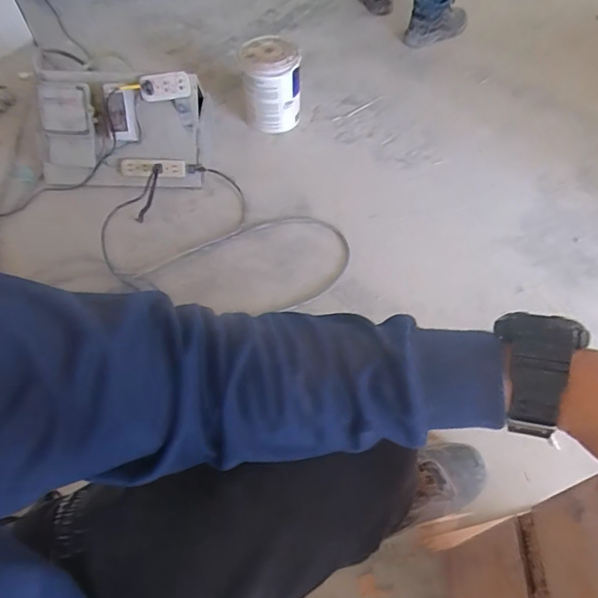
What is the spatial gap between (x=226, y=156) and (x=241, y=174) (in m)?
0.071

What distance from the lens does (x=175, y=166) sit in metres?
1.228

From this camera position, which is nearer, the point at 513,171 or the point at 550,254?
the point at 550,254

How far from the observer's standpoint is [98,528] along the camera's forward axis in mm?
367

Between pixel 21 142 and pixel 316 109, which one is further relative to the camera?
pixel 316 109

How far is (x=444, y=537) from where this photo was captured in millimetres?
744

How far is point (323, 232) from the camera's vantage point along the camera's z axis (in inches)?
45.47

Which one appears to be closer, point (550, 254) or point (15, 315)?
point (15, 315)

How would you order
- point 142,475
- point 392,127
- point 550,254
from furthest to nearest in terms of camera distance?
1. point 392,127
2. point 550,254
3. point 142,475

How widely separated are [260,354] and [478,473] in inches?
23.67

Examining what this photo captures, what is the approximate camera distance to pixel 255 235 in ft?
3.779

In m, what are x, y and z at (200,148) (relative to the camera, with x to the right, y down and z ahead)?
(-0.264, -0.407, 1.232)

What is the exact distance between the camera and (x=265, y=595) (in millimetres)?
357

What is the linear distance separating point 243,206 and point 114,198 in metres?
0.363

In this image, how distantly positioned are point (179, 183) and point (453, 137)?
0.795m

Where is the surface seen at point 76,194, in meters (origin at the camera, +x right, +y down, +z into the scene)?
(-0.612, -0.288, 1.258)

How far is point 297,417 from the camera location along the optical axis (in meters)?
0.287

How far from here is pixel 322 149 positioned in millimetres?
1353

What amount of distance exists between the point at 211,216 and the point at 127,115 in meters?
0.319

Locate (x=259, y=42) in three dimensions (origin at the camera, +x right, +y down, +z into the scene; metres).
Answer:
(-0.113, -0.725, 1.294)

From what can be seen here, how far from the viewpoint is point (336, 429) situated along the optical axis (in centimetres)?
28.6

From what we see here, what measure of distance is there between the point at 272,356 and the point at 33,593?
18.9 centimetres

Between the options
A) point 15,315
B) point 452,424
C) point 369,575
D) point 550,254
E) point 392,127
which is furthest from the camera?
point 392,127
